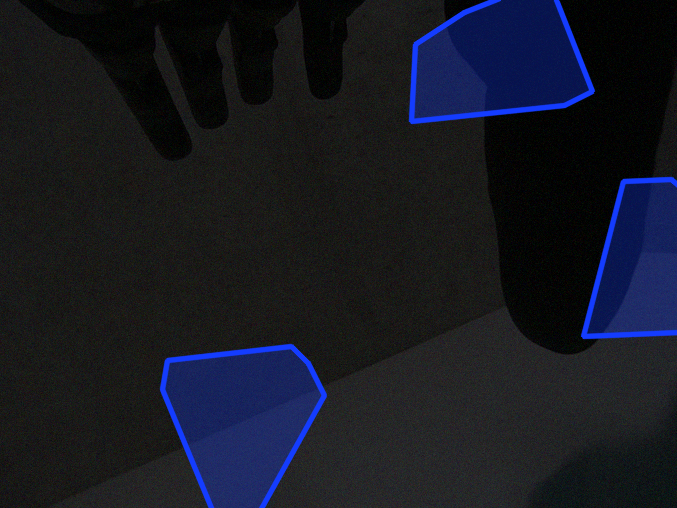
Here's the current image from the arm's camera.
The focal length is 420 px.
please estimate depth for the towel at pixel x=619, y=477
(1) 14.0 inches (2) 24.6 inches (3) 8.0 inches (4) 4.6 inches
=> (1) 14.0 inches
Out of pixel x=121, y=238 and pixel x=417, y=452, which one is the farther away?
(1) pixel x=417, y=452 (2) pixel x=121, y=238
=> (2) pixel x=121, y=238
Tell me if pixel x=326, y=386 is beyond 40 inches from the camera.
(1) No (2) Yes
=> (1) No
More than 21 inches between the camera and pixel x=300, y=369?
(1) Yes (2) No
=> (1) Yes
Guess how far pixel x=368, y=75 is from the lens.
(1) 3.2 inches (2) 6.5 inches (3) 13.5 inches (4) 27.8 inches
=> (4) 27.8 inches
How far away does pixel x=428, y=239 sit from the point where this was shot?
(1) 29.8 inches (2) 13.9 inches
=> (1) 29.8 inches
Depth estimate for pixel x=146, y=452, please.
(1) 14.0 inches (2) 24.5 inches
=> (2) 24.5 inches
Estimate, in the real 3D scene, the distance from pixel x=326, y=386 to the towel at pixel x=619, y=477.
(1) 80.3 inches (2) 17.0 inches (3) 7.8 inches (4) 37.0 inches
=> (2) 17.0 inches
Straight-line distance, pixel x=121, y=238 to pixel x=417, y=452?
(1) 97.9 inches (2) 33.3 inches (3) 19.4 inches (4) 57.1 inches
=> (3) 19.4 inches
